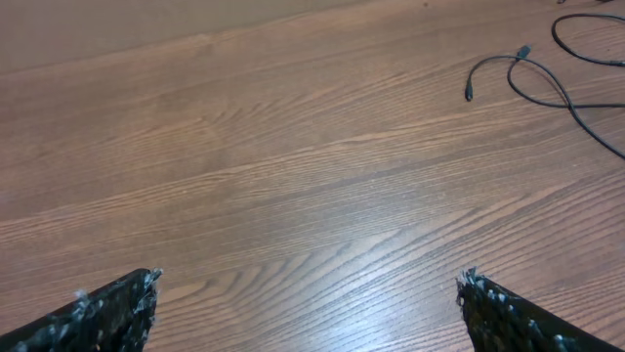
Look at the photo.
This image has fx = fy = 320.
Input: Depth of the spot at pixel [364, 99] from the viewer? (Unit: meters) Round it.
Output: 0.54 meters
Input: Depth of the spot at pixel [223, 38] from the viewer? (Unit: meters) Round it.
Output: 0.67 meters
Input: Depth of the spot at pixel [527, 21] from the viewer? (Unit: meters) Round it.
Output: 0.63 meters
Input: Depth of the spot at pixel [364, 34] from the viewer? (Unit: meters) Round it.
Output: 0.64 meters
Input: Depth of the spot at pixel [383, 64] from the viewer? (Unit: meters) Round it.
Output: 0.59 meters
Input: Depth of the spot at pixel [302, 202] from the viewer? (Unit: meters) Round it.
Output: 0.44 meters
